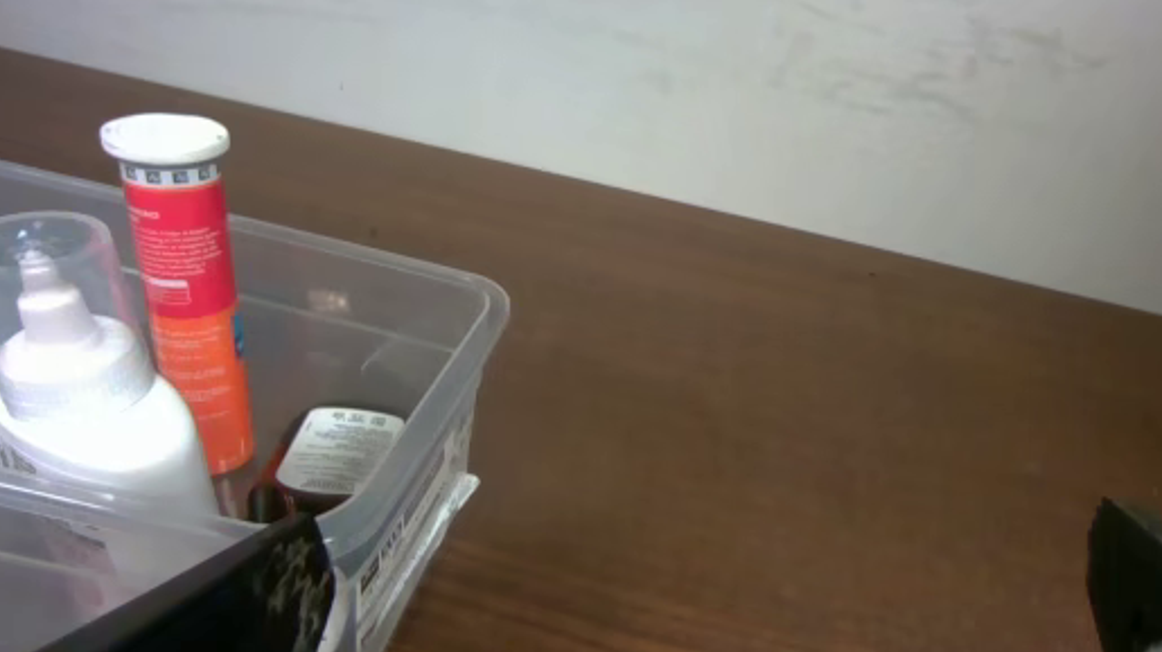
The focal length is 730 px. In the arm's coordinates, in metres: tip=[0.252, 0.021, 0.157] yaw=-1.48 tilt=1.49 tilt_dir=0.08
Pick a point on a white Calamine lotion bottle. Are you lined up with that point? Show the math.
White Calamine lotion bottle: pixel (91, 413)
Where the gripper would land if it went straight down: below the picture
Gap right in the picture ≈ -0.132 m
Gap up in the picture ≈ 0.069 m
Picture right, in the arm's axes = (cos(yaw), sin(yaw)) = (cos(-1.48), sin(-1.48)) = (0.091, -0.996)
Picture up, in the arm's axes = (-sin(yaw), cos(yaw)) = (0.996, 0.091)
Move = gap right × picture right + gap up × picture up = -0.132 × (0.091, -0.996) + 0.069 × (0.996, 0.091) = (0.057, 0.138) m
Goal = tip + move = (0.252, 0.021) + (0.057, 0.138) = (0.309, 0.159) m
Length of the move = √(0.057² + 0.138²) = 0.149 m
Lined up (within 0.02 m)? 0.149 ≥ 0.02, so no
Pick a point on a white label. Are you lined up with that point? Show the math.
White label: pixel (348, 436)
Where the gripper would land if it went straight down: below the picture
Gap right in the picture ≈ -0.100 m
Gap up in the picture ≈ 0.138 m
Picture right, in the arm's axes = (cos(yaw), sin(yaw)) = (cos(-1.48), sin(-1.48)) = (0.091, -0.996)
Picture up, in the arm's axes = (-sin(yaw), cos(yaw)) = (0.996, 0.091)
Move = gap right × picture right + gap up × picture up = -0.100 × (0.091, -0.996) + 0.138 × (0.996, 0.091) = (0.128, 0.112) m
Goal = tip + move = (0.252, 0.021) + (0.128, 0.112) = (0.380, 0.133) m
Length of the move = √(0.128² + 0.112²) = 0.170 m
Lined up (within 0.02 m)? 0.170 ≥ 0.02, so no
